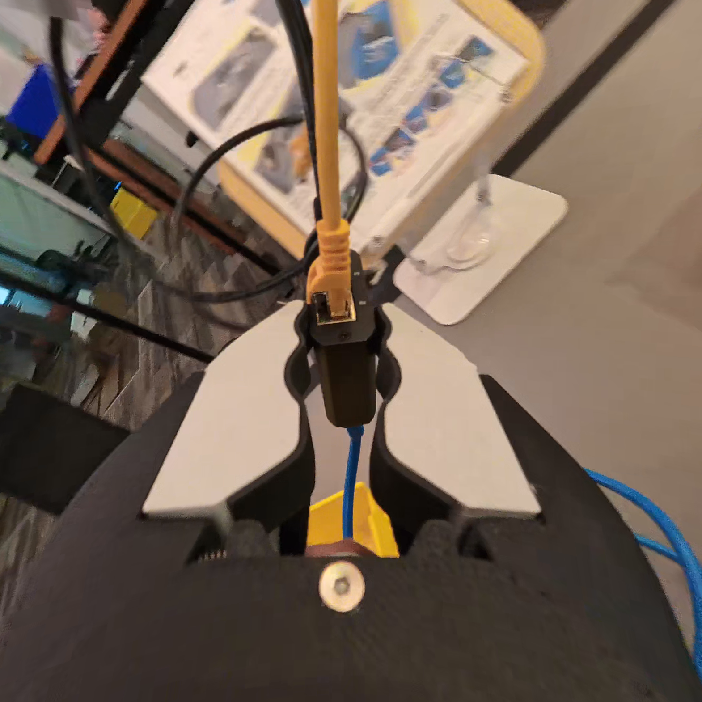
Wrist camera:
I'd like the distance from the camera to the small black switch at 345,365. 12.0 cm, roughly.
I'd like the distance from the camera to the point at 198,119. 43.0 cm, roughly.
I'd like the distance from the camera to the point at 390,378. 9.8 cm, roughly.
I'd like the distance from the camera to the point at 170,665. 4.4 cm, roughly.
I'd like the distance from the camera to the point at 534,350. 42.6 cm, roughly.
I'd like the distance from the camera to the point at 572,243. 44.2 cm, roughly.
